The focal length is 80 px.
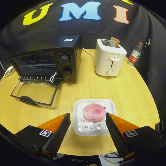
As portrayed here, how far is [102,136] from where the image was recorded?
195 millimetres

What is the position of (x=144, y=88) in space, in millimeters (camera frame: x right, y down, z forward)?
(350, 29, 326)

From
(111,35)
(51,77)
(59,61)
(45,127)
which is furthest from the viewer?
(111,35)

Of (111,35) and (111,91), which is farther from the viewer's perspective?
(111,35)

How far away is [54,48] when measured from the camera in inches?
8.05

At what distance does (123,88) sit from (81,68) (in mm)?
264

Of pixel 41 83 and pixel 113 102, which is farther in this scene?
pixel 41 83

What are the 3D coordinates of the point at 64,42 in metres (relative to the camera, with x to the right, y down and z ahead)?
(-0.070, -0.165, 0.231)

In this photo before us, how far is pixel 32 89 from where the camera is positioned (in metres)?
0.332

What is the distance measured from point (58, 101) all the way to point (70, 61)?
0.188 meters

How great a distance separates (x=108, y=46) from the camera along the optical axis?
31.2 centimetres

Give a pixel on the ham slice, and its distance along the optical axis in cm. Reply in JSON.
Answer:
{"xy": [94, 112], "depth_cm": 25.4}

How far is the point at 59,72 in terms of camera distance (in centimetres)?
29.4

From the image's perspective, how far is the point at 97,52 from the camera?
32.9 cm

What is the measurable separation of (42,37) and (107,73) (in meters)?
0.677

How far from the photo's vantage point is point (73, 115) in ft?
0.829

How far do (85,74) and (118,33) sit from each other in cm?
58.9

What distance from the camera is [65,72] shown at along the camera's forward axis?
10.85 inches
